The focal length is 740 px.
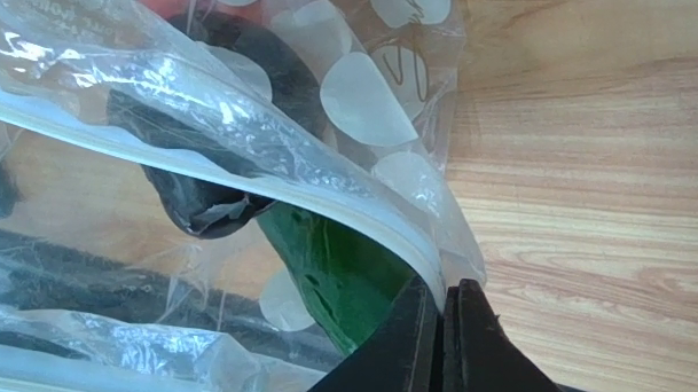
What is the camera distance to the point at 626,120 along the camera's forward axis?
248 millimetres

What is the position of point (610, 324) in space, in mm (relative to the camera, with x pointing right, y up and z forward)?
(112, -55, 303)

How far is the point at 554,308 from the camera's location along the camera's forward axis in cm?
31.9

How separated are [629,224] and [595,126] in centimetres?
4.2

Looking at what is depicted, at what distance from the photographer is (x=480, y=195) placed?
12.31 inches

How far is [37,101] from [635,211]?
8.14 inches

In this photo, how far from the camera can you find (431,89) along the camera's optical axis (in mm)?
281

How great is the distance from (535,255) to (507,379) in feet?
0.748

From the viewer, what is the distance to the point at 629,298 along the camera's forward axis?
0.947ft

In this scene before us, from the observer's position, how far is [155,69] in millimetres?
138

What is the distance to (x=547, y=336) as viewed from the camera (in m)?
0.332

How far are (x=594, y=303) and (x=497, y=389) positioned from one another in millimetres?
233

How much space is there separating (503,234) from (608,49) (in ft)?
0.336

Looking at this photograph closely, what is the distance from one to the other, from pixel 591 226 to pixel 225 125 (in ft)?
0.622

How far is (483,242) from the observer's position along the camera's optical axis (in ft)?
1.070

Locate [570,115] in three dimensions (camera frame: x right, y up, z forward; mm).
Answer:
(81, 29, 262)

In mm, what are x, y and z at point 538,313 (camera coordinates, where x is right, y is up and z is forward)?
(87, -53, 328)

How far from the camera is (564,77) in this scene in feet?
0.839
